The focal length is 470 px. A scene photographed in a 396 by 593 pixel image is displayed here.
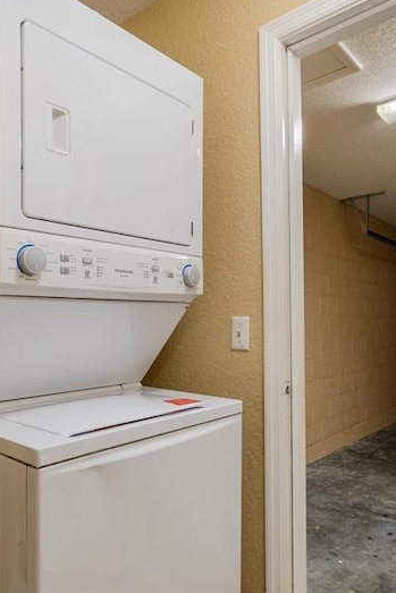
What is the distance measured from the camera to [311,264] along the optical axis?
434cm

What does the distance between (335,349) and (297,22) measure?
354 centimetres

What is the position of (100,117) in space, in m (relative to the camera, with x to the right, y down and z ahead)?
(-0.25, -0.45, 1.19)

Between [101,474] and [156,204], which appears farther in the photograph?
[156,204]

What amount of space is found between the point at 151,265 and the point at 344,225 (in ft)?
13.4

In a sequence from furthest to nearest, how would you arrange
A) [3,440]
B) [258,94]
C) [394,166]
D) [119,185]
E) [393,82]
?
1. [394,166]
2. [393,82]
3. [258,94]
4. [119,185]
5. [3,440]

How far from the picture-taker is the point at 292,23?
1598mm

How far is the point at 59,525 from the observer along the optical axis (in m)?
0.88

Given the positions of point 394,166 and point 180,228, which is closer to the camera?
point 180,228

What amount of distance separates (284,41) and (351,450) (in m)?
4.06

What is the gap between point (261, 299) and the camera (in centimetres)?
162

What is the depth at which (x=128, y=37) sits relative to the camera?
130cm

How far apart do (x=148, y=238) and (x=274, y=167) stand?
22.2 inches

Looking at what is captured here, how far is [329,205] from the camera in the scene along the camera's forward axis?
15.4 ft

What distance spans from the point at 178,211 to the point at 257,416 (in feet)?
2.41

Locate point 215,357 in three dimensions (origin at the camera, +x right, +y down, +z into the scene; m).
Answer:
(0.06, 0.23, 1.73)

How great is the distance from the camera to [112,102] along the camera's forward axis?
1.23 m

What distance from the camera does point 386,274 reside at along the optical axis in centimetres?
601

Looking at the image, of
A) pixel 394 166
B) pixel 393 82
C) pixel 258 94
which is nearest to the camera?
pixel 258 94

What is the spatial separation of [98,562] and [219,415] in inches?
20.4

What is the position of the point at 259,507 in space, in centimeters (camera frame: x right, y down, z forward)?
(20, 72, 159)

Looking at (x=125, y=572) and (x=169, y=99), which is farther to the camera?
(x=169, y=99)

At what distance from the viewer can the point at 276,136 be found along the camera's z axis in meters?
1.62
